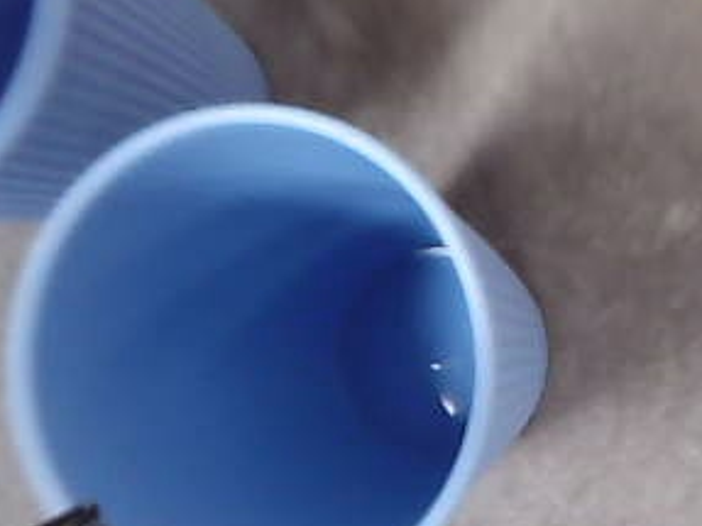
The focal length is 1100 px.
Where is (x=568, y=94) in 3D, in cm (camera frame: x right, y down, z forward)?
(5.3, -4.2, 26.9)

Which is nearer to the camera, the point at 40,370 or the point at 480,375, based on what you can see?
the point at 480,375

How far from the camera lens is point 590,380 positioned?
0.861ft

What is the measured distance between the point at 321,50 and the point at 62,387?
0.424 ft

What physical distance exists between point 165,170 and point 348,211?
5.6 centimetres

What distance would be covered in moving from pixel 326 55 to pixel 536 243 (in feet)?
0.247

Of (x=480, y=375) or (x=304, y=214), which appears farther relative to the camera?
(x=304, y=214)

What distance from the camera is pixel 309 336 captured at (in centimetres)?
27.4

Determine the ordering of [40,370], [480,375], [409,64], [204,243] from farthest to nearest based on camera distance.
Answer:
1. [409,64]
2. [204,243]
3. [40,370]
4. [480,375]

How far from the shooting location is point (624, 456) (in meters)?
0.258

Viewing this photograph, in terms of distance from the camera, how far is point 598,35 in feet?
0.878

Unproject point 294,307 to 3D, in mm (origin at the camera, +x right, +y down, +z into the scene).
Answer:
(-13, 10, 264)

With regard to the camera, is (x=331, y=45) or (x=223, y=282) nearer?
(x=223, y=282)

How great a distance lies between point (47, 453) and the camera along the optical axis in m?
0.193

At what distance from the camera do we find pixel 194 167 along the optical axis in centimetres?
20.2

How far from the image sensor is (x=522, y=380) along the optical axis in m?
0.213

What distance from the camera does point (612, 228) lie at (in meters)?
0.263

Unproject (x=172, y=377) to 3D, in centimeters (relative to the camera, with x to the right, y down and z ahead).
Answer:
(-3.5, 2.3, 22.6)

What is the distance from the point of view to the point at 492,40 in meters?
0.278

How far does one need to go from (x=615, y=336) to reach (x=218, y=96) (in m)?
0.110

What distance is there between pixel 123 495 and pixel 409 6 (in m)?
0.148

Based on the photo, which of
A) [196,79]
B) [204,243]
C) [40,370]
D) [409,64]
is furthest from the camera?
[409,64]

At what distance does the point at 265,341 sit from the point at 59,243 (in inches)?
2.79
